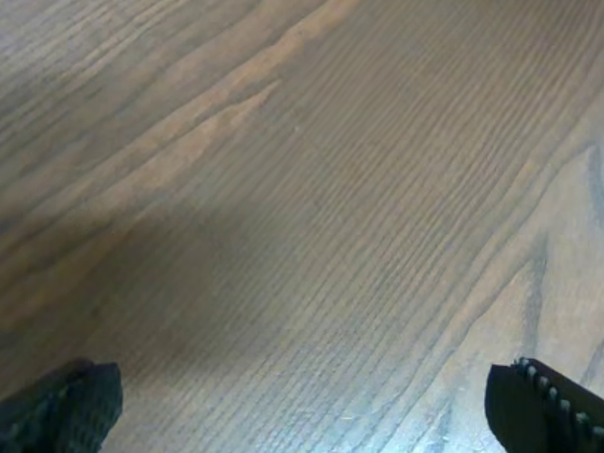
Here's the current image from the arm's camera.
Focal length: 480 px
Question: Okay, point [310, 115] versus point [539, 27]: which one's closer to the camera? Answer in JSON.
Answer: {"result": "point [310, 115]"}

Question: What's the camera's distance to point [477, 160], in meters? Answer in JSON.
Answer: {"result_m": 0.291}

Question: Camera distance of point [210, 357], in meters? Answer in JSON.
Answer: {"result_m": 0.230}

